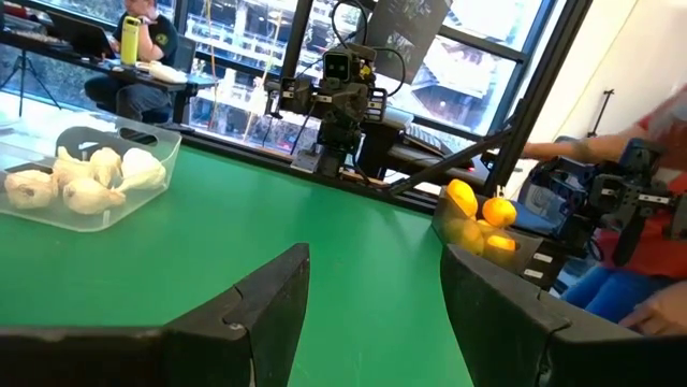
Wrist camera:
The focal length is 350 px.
<question>Is the tool tip left of the white garlic bulb at pixel (32, 189)?
[a] Yes
[b] No</question>
<answer>[b] No</answer>
<question>Quick check: fingertips to the white garlic bulb at pixel (32, 189), along the approach axis, how far?
[a] 9.4 inches
[b] 5.3 inches</question>
<answer>[a] 9.4 inches</answer>
